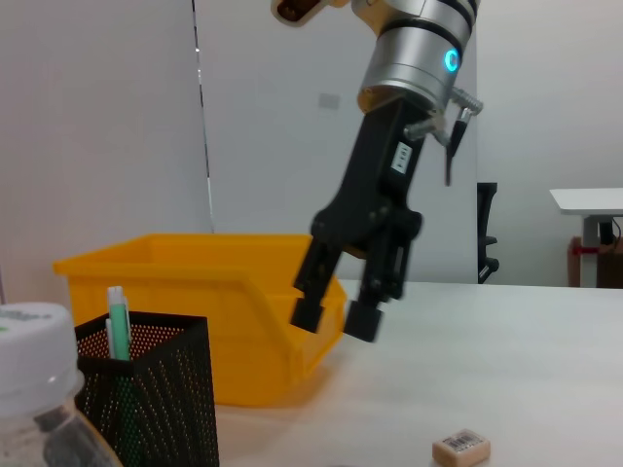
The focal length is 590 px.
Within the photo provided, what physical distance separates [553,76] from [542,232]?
1.950ft

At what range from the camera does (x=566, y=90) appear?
2248mm

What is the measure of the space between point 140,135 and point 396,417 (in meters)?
0.490

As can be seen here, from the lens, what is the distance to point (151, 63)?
780 millimetres

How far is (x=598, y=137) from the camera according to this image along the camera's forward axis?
7.416ft

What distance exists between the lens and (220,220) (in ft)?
3.066

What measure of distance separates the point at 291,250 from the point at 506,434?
24.6 centimetres

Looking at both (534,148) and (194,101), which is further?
(534,148)

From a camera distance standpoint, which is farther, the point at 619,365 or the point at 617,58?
the point at 617,58

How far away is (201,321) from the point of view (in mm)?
355

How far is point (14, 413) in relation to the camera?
12.9 centimetres

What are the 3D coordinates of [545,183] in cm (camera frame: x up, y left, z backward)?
(20.5, -93.3, -232.0)

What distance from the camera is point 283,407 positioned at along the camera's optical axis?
1.593ft

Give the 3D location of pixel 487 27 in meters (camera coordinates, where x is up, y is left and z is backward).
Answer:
(0.784, -0.683, -2.246)

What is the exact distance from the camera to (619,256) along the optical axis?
2.013 metres

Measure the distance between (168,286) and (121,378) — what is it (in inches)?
6.85

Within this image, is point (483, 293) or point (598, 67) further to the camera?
point (598, 67)

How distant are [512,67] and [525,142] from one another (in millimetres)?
287

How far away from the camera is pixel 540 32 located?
2.220m

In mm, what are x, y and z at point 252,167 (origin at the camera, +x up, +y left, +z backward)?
(105, 80, -905)

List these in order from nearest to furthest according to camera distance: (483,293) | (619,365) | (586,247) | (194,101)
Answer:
(619,365) < (483,293) < (194,101) < (586,247)

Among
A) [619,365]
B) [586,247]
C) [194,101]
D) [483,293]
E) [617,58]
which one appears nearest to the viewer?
[619,365]

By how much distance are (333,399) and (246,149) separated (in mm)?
500
